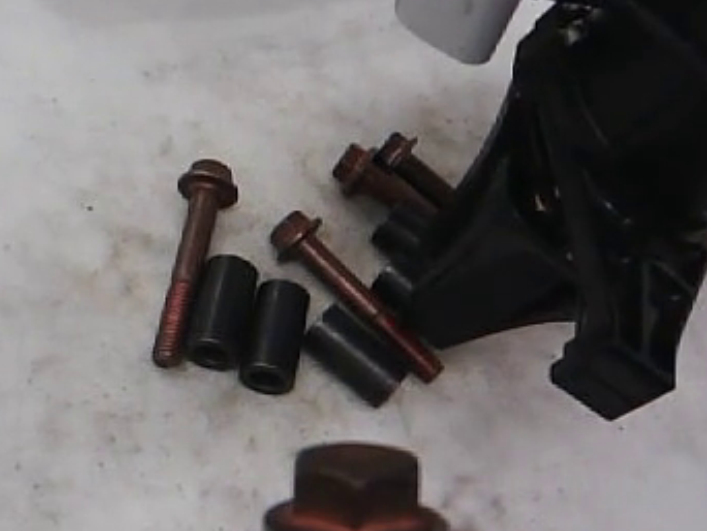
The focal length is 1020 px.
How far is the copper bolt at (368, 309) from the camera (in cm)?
34.2
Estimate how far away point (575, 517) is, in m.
0.340
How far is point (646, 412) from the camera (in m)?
0.373
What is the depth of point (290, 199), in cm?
36.6
